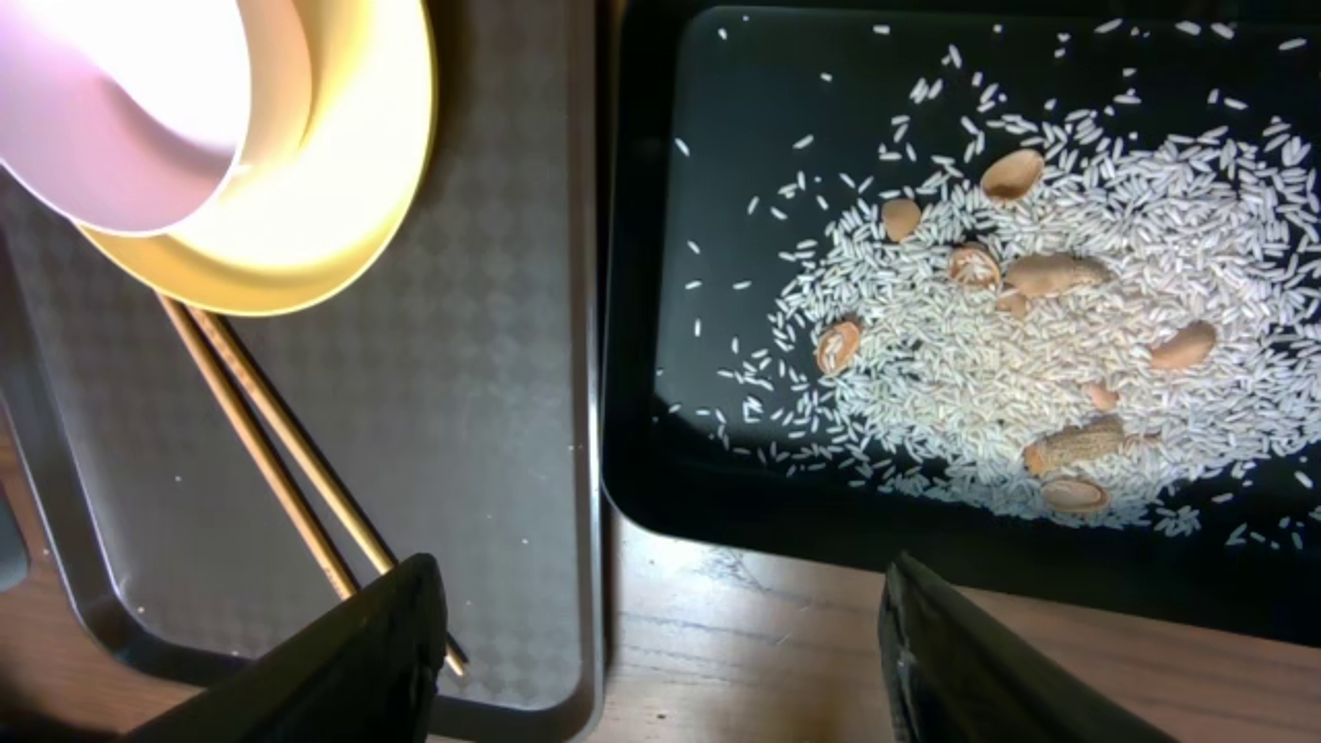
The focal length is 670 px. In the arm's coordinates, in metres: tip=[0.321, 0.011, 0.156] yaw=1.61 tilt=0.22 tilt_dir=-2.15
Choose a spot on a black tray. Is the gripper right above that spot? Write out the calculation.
Black tray: at (735, 91)
Spot straight below the gripper: (735, 332)
Error right in the picture ~ -0.003 m
Error up in the picture ~ 0.084 m
Picture right, in the arm's axes = (cos(yaw), sin(yaw)) = (cos(1.61), sin(1.61)) = (-0.039, 0.999)
Picture up, in the arm's axes = (-sin(yaw), cos(yaw)) = (-0.999, -0.039)
Move = error right * picture right + error up * picture up = -0.003 * (-0.039, 0.999) + 0.084 * (-0.999, -0.039) = (-0.084, -0.006) m
Goal = tip + move = (0.321, 0.011) + (-0.084, -0.006) = (0.237, 0.005) m
Length of the move = sqrt((-0.084)**2 + (-0.006)**2) = 0.084 m
Lined up (within 0.02 m)? 0.084 >= 0.02, so no
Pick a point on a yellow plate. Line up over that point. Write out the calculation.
Yellow plate: at (277, 246)
Spot straight below the gripper: (735, 332)
Error right in the picture ~ -0.187 m
Error up in the picture ~ 0.027 m
Picture right, in the arm's axes = (cos(yaw), sin(yaw)) = (cos(1.61), sin(1.61)) = (-0.039, 0.999)
Picture up, in the arm's axes = (-sin(yaw), cos(yaw)) = (-0.999, -0.039)
Move = error right * picture right + error up * picture up = -0.187 * (-0.039, 0.999) + 0.027 * (-0.999, -0.039) = (-0.020, -0.188) m
Goal = tip + move = (0.321, 0.011) + (-0.020, -0.188) = (0.301, -0.177) m
Length of the move = sqrt((-0.020)**2 + (-0.188)**2) = 0.189 m
Lined up before moving (within 0.02 m)? 0.189 >= 0.02, so no
